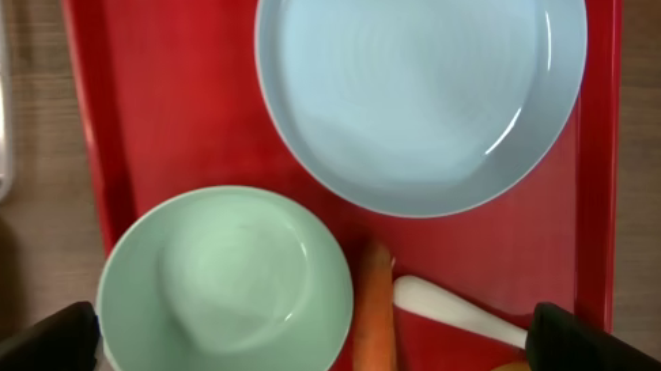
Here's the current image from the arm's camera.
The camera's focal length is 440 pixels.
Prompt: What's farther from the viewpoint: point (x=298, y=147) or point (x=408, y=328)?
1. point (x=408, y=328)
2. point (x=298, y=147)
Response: 1

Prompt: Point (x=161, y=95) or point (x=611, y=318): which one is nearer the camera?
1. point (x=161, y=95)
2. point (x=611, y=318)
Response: 1

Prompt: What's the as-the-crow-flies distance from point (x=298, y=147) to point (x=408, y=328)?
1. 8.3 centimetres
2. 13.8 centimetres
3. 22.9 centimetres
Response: 2

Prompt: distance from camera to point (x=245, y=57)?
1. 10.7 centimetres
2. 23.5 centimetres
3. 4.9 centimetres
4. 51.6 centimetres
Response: 2

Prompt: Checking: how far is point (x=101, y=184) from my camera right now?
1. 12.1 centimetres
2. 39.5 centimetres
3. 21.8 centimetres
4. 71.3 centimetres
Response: 3

